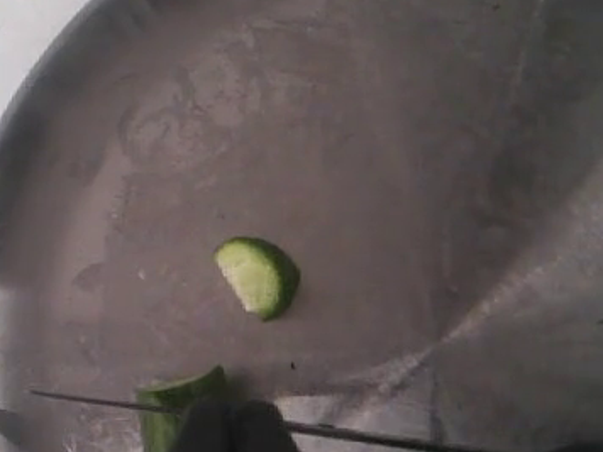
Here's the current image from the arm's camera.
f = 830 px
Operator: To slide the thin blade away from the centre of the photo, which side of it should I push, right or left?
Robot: left
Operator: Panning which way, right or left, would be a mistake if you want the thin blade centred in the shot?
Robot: left
